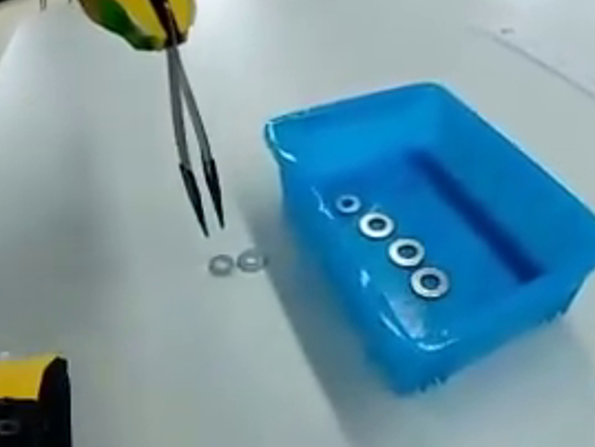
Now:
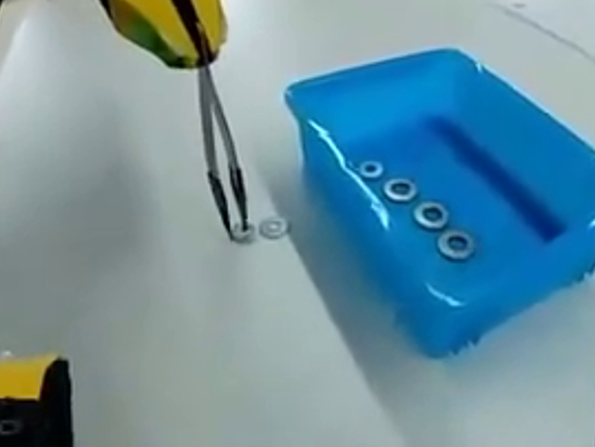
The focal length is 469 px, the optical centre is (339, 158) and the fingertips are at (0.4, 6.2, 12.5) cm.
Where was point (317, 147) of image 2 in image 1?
[296, 182]
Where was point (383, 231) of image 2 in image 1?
[358, 268]
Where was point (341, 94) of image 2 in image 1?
[323, 128]
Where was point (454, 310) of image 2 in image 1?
[423, 351]
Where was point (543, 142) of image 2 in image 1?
[520, 182]
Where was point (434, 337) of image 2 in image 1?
[403, 376]
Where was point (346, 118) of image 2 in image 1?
[326, 152]
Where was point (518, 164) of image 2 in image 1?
[496, 202]
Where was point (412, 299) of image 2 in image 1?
[383, 338]
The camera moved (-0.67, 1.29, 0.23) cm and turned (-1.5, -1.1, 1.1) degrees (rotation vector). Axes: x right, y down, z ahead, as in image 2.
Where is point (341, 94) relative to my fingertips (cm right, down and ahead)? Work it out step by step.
Same point in image 1: (323, 128)
Lens distortion: small
Without the rotation = (323, 128) rotated by (1.5, 1.1, -1.1) degrees = (331, 116)
Shift in y = 116 − 94 = 22 px
Pixels from centre = 116 − 158 = -42 px
Depth = (focal length × move down − pixels from centre × move ahead) / shift = (469 × 1.29 − (-42) × 0.23) / 22 = (605.01 − (-9.66)) / 22 = 614.67 / 22 = 27.9 cm
Right of the camera = (x − centre x) × depth / focal length = (341 − 339) × 27.9 / 469 = 0.1 cm
Down from the camera = (y − centre y) × depth / focal length = (94 − 158) × 27.9 / 469 = -3.8 cm
From the fingertips = (right, down, depth) − fingertips = (0.1, -3.8, 27.9) − (0.4, 6.2, 12.5) = (-0.3, -10.0, 15.4) cm
Between the fingers? no
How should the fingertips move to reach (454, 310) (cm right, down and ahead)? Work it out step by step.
Same point in image 1: (423, 351)
Lens distortion: too large to triangulate
Depth by eye ≈ 15.4 cm
Right of the camera ≈ 4.0 cm
Down from the camera ≈ 5.3 cm
From the fingertips = (right, down, depth) − fingertips = (4.0, 5.3, 15.4) − (0.4, 6.2, 12.5) = (3.6, -0.9, 2.9) cm
Between the fingers? no
